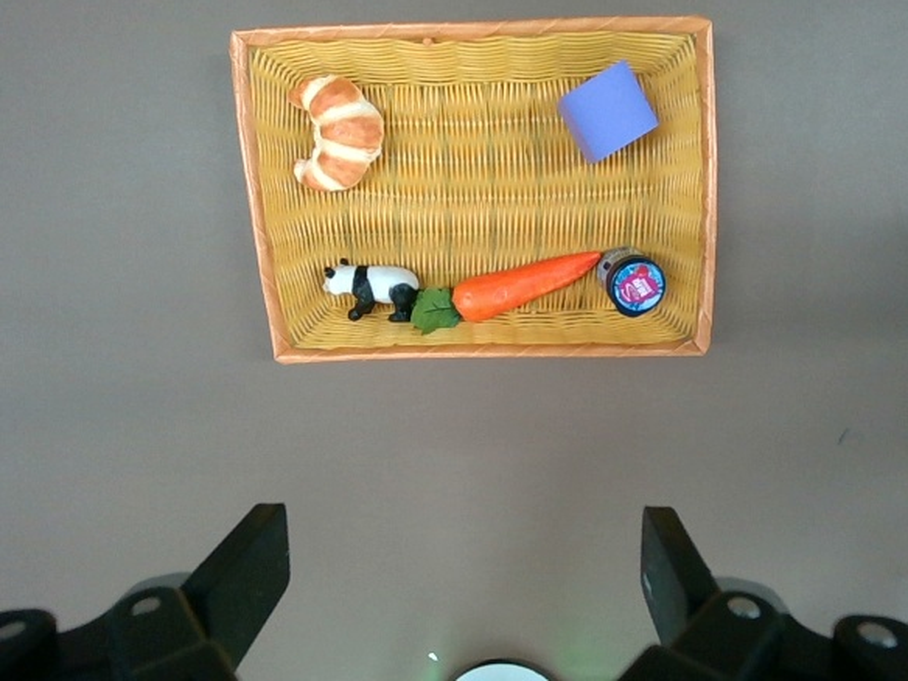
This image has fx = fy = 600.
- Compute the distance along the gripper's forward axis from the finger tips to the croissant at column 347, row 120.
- 36.5 cm
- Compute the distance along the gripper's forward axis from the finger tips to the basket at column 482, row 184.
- 41.8 cm
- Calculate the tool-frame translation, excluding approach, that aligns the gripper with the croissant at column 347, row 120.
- 12.2 cm to the left; 19.6 cm up
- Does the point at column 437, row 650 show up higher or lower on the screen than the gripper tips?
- lower
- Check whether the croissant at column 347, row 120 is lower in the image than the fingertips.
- no
